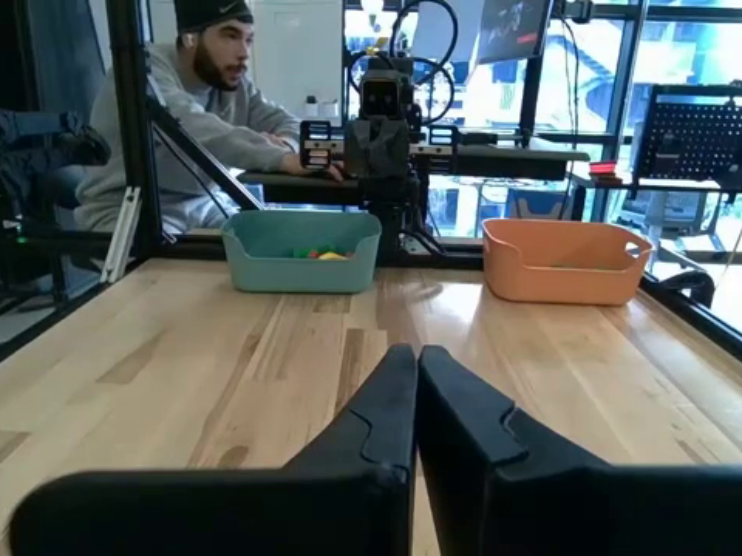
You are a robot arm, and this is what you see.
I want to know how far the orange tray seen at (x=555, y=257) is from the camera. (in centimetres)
74.1

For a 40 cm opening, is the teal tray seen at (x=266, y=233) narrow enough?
yes

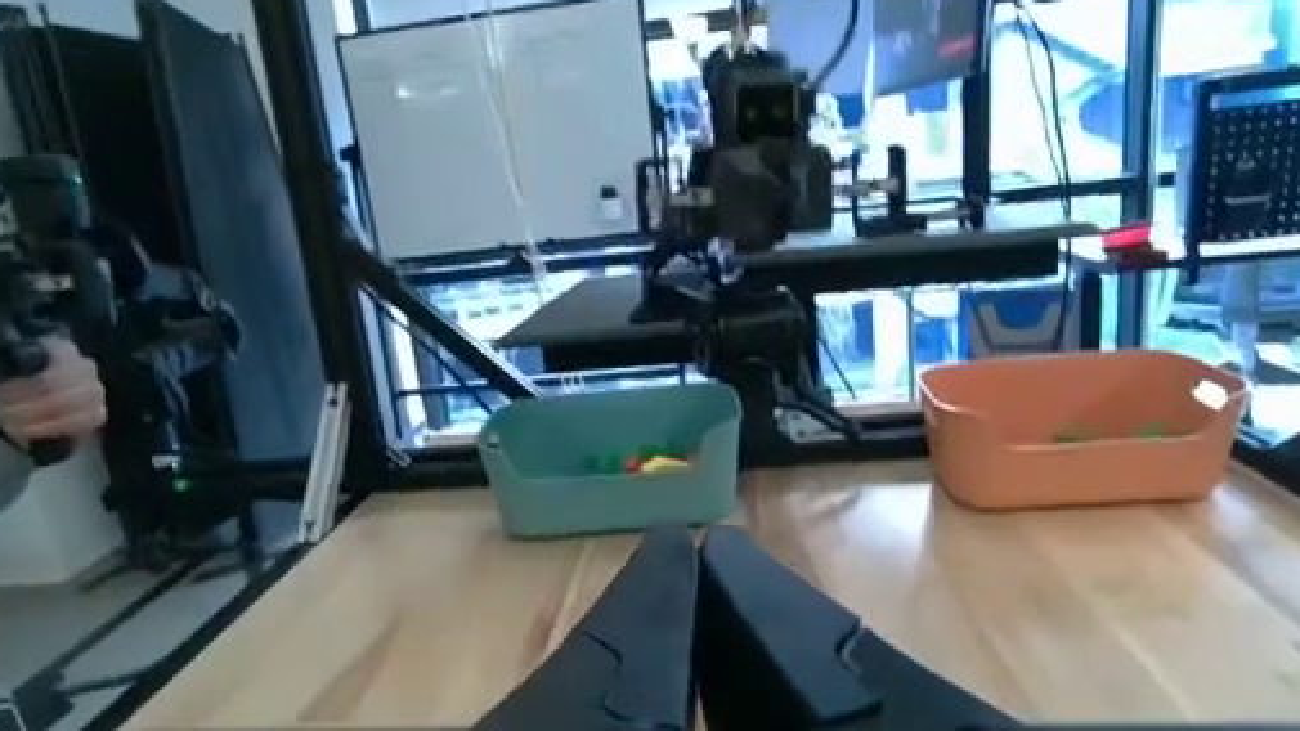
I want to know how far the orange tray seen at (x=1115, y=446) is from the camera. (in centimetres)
56.1

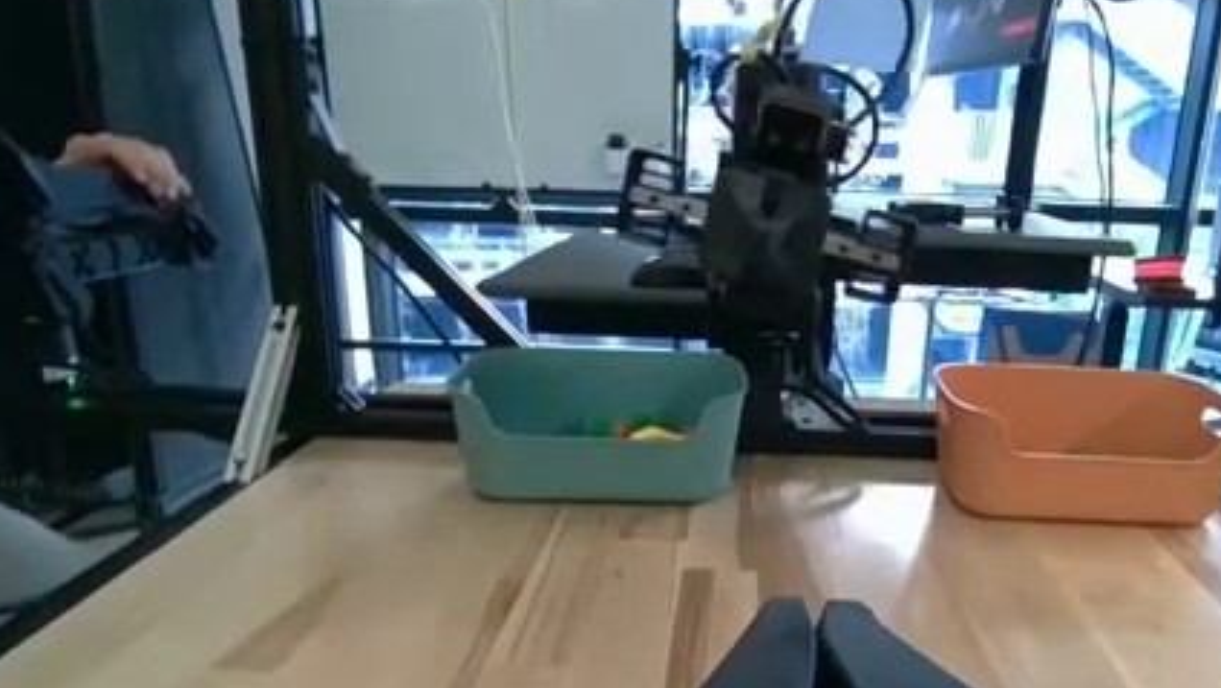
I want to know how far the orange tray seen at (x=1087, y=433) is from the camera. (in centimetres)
74.0

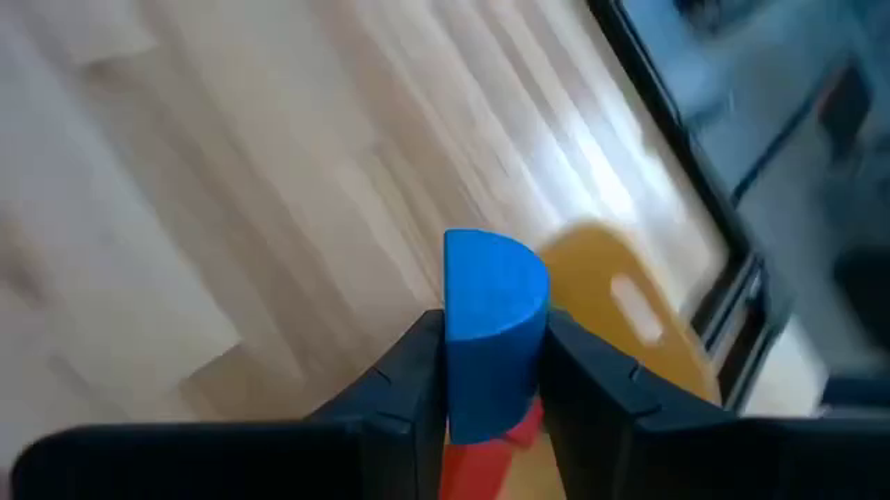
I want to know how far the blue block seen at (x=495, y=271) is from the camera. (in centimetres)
9.9

